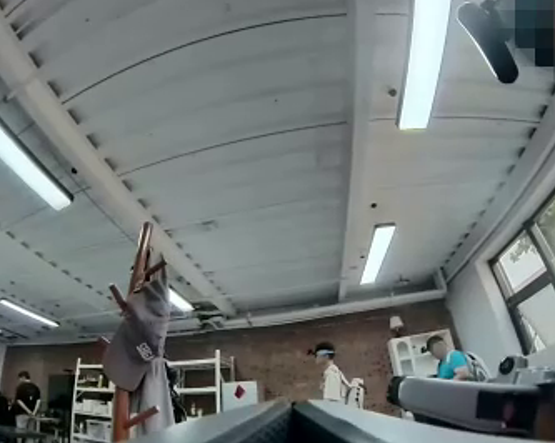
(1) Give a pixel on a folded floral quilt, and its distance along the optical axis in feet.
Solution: not in this picture
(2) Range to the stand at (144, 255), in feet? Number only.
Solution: 2.3
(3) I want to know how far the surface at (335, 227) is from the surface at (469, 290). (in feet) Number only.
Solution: 8.1
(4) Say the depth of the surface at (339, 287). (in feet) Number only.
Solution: 12.4
